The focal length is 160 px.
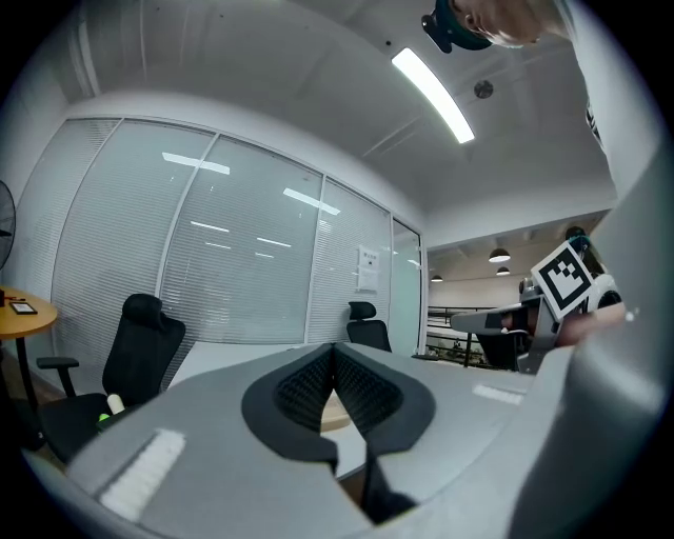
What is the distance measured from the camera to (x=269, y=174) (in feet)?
3.961

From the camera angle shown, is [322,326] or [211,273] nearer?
[211,273]

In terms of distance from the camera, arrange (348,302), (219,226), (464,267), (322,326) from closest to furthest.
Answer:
(219,226), (322,326), (348,302), (464,267)

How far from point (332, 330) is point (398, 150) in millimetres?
2924

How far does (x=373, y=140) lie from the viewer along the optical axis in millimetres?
2044

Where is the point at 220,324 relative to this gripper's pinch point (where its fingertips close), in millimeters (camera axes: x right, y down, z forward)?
(-774, 330, 791)

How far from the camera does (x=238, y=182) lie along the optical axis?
3.459ft

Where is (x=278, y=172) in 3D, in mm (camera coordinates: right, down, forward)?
(-504, -861, 1258)

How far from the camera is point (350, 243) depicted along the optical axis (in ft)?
5.390

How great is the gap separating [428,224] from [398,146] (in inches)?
60.28

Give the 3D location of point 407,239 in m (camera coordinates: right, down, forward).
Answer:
(1.170, -0.461, 2.424)

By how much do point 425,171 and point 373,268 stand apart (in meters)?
2.423

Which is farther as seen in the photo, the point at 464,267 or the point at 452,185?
the point at 464,267

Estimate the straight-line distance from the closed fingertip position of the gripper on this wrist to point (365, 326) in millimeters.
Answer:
1390

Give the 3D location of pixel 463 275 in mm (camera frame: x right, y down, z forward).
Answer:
(4107, 238, 4246)

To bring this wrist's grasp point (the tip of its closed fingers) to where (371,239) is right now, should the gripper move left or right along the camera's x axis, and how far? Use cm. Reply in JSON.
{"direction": "right", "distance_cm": 42.7}

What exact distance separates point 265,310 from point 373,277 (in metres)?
1.190

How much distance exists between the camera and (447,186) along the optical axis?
2.558 m

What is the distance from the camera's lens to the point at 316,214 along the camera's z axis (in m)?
1.439

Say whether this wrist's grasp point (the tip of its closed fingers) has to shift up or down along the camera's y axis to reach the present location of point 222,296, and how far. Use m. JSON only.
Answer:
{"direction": "down", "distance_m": 0.139}

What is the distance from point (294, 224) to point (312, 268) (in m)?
0.408

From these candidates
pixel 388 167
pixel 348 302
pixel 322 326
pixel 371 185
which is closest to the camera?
pixel 322 326

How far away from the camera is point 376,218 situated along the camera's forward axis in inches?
77.48

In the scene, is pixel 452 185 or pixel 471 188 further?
pixel 452 185

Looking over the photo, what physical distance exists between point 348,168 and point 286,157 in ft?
2.645

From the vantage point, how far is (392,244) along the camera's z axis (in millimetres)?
2064

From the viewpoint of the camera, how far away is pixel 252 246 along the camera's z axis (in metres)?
1.086
